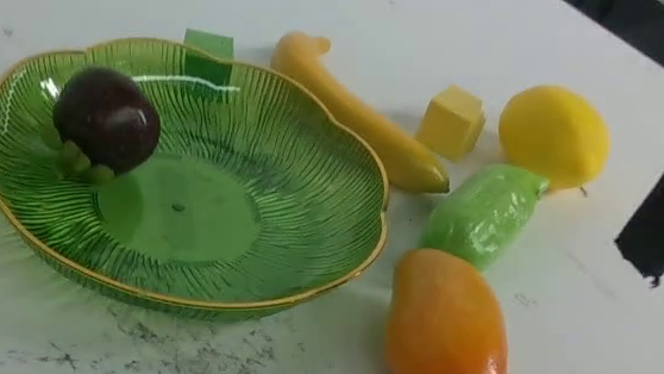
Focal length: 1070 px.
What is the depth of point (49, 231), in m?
0.604
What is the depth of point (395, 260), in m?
0.680
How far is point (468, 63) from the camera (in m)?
0.910
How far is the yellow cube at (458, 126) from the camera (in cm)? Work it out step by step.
Physical size ≈ 4.3 cm
Opposite edges: (426, 110), (479, 136)
Size in the image = sqrt((479 - 426)^2 + (136 - 110)^2) = 59 px
Distance = focal length * physical size / size in the image = 1070 * 4.3 / 59 = 78.0 cm
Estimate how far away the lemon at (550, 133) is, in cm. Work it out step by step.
Physical size ≈ 8.3 cm
Opposite edges: (506, 103), (603, 169)
Size in the image = sqrt((603 - 506)^2 + (169 - 103)^2) = 117 px
Distance = focal length * physical size / size in the image = 1070 * 8.3 / 117 = 75.9 cm
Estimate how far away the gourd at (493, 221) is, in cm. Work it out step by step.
Physical size ≈ 4.9 cm
Opposite edges: (453, 191), (515, 238)
Size in the image = sqrt((515 - 453)^2 + (238 - 191)^2) = 78 px
Distance = focal length * physical size / size in the image = 1070 * 4.9 / 78 = 67.2 cm
